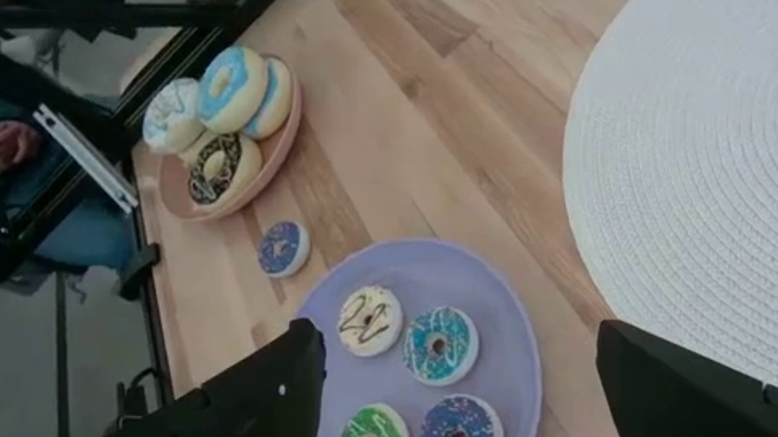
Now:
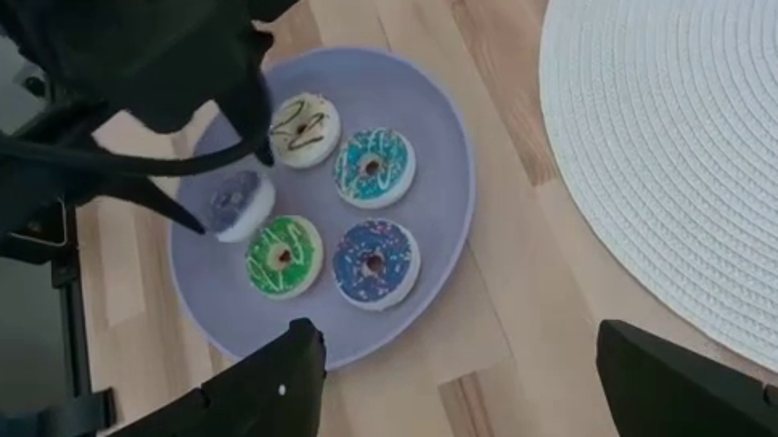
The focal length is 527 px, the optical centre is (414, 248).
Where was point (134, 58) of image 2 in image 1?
moved
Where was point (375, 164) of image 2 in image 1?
[440, 342]
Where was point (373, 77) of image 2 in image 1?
[423, 262]
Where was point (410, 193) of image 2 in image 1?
[479, 364]
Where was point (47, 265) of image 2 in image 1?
out of view
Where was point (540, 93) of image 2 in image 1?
[577, 245]
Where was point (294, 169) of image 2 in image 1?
[368, 358]
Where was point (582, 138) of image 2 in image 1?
[628, 280]
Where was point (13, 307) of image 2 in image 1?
out of view
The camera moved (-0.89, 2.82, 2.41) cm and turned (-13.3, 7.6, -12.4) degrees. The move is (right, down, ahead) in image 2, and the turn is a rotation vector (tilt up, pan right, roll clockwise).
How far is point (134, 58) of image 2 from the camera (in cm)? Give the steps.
In image 1: it moved, so can't triangulate
Estimated depth ~ 18.2 cm
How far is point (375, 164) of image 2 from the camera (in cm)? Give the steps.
In image 1: (440, 342)
Lens distortion: small
With the camera's turn undone = (440, 342) rotated by (13.3, -7.6, 12.4) degrees = (363, 215)
Parallax in y = 215 - 164 = 51 px
Pixels from centre = 215 - 248 = -33 px
Depth = (focal length * move down - pixels from centre * move ahead) / parallax = (527 * 2.82 - (-33) * 2.41) / 51 = (1486.14 - (-79.53)) / 51 = 1565.67 / 51 = 30.7 cm
